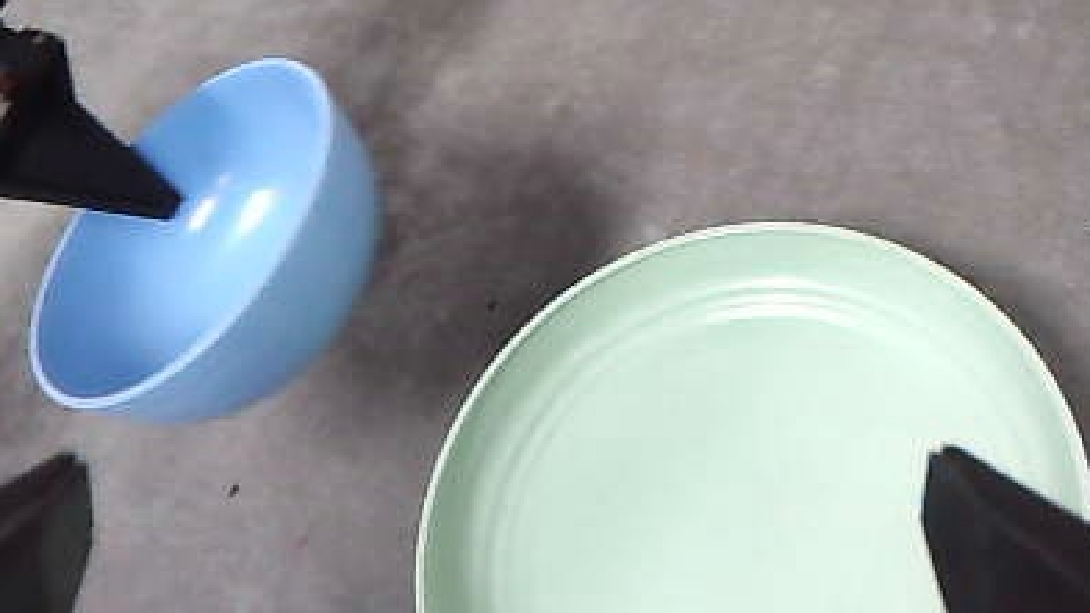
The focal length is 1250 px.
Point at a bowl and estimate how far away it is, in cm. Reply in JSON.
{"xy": [212, 237], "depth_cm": 48.8}
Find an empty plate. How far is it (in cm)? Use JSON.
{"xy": [747, 545], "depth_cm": 37.2}
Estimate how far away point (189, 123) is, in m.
0.480
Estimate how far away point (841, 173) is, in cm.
44.2
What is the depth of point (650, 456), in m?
0.400
